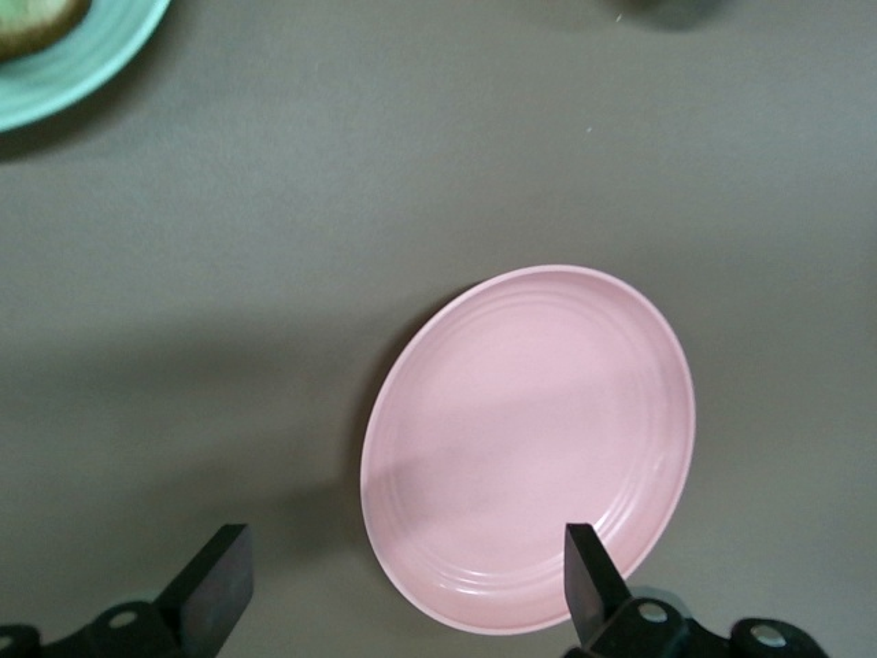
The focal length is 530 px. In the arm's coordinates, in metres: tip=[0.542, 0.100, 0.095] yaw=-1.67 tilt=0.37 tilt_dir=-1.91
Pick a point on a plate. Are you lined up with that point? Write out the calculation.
Plate: pixel (535, 411)
Going straight down, the gripper lands at: (346, 429)
Gap right in the picture ≈ 0.105 m
Gap up in the picture ≈ -0.004 m
Picture right, in the arm's axes = (cos(yaw), sin(yaw)) = (cos(-1.67), sin(-1.67)) = (-0.099, -0.995)
Picture up, in the arm's axes = (-sin(yaw), cos(yaw)) = (0.995, -0.099)
Move = gap right × picture right + gap up × picture up = 0.105 × (-0.099, -0.995) + (-0.004) × (0.995, -0.099) = (-0.014, -0.104) m
Goal = tip + move = (0.542, 0.100) + (-0.014, -0.104) = (0.528, -0.004) m
Distance to move = √((-0.014)² + (-0.104)²) = 0.105 m
Lined up (within 0.02 m)? 0.105 ≥ 0.02, so no
